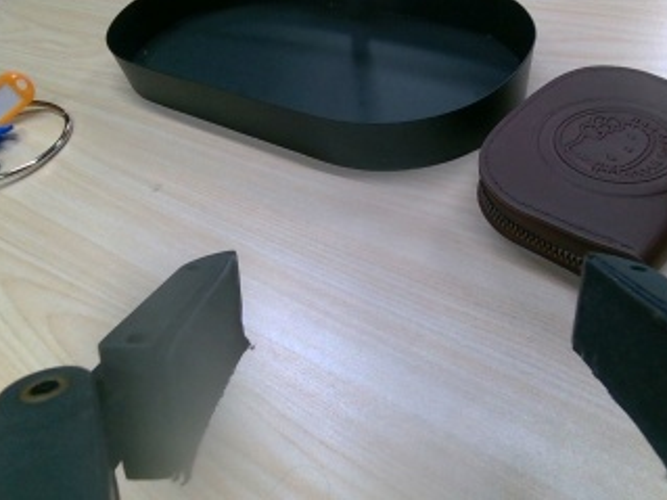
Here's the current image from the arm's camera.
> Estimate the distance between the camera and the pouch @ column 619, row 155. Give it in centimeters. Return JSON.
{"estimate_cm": 17.3}
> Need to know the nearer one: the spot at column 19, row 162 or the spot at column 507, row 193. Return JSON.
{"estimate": "spot at column 507, row 193"}
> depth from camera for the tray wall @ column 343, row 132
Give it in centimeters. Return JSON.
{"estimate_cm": 22.0}
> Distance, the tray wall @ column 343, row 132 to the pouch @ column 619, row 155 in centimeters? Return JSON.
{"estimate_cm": 12.0}
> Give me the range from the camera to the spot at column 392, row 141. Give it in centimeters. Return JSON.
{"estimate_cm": 21.5}
